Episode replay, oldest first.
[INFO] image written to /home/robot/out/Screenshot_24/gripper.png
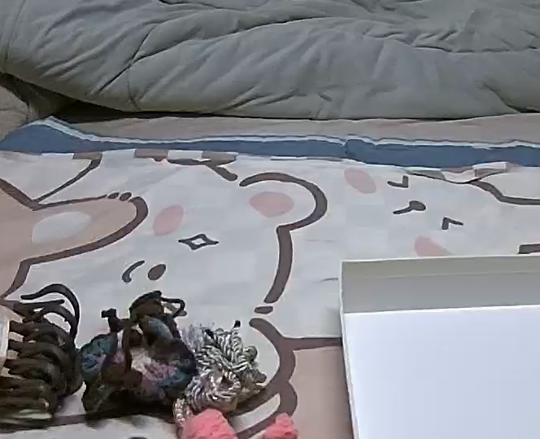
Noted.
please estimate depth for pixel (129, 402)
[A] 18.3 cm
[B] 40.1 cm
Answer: B
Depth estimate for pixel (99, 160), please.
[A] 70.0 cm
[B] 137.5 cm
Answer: A
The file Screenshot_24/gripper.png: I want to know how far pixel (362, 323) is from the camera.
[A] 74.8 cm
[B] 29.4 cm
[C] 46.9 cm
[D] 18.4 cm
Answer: C
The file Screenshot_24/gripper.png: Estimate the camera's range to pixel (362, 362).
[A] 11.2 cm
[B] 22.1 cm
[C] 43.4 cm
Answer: C
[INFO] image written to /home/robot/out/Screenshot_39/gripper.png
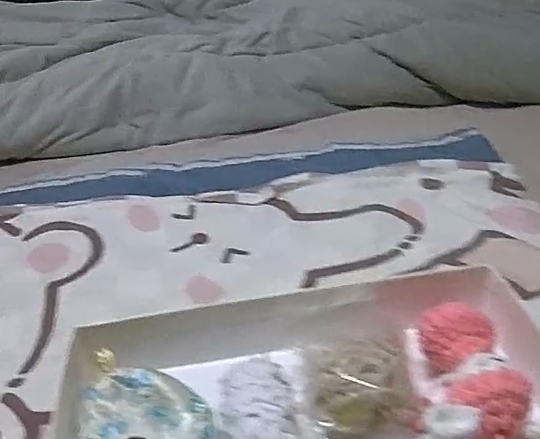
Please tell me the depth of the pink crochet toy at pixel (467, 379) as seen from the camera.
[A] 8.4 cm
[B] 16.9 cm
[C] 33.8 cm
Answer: C
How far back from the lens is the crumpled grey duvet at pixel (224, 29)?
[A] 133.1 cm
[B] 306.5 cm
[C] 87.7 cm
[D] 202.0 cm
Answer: C
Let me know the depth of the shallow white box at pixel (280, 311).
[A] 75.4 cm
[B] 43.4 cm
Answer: B
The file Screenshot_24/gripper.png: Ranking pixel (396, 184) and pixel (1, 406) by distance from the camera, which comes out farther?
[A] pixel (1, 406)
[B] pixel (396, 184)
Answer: B
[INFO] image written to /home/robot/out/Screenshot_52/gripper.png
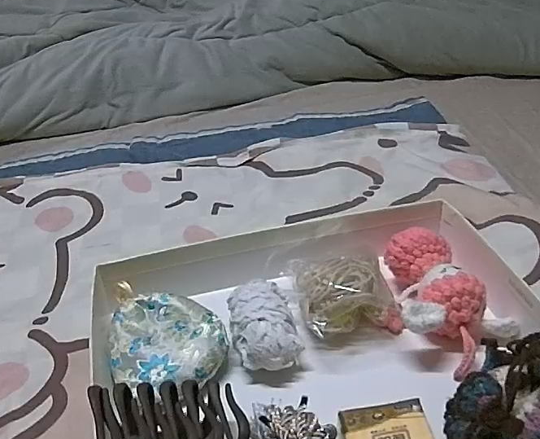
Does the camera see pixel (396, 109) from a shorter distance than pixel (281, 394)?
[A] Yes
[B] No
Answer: B
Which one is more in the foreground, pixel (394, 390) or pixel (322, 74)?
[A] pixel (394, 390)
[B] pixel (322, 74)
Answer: A
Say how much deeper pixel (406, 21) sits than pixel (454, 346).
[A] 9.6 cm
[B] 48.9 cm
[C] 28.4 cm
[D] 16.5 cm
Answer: B
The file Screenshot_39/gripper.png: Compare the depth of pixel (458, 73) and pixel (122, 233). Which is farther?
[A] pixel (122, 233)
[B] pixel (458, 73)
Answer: B
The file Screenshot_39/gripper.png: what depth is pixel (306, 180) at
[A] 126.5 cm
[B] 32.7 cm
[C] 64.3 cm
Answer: C
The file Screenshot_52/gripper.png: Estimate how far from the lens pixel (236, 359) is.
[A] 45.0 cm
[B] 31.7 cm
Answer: A
